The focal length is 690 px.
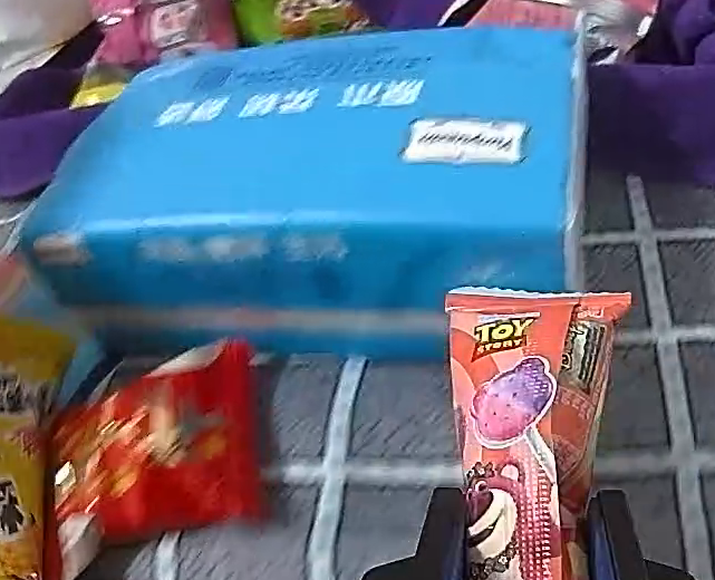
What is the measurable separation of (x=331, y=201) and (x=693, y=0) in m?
0.175

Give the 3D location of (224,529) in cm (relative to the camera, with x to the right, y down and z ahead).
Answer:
(-3.5, 5.8, 16.4)

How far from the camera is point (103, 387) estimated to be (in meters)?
0.210

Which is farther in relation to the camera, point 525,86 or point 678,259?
point 678,259

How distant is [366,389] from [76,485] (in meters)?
0.082

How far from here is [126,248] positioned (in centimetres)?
17.2

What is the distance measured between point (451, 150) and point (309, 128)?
3.8 centimetres

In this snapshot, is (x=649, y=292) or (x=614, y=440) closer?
(x=614, y=440)

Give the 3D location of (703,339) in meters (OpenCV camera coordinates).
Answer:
(0.091, 0.013, 0.165)

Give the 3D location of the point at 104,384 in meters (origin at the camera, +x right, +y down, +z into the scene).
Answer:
(-0.083, 0.028, 0.211)

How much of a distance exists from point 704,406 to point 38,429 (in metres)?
0.173

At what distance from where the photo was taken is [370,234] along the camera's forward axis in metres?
0.148

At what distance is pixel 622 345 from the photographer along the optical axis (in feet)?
0.559

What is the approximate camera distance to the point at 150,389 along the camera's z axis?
173 mm

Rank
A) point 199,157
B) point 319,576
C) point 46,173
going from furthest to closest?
1. point 46,173
2. point 199,157
3. point 319,576

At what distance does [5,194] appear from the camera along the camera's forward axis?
11.86 inches

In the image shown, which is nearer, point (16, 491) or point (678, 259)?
point (16, 491)

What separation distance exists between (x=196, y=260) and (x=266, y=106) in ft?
0.147

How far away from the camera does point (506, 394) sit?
0.368 ft

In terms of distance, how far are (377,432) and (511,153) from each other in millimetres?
76

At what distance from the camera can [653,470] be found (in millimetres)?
145

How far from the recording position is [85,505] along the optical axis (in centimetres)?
15.8

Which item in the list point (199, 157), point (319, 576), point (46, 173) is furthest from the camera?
point (46, 173)
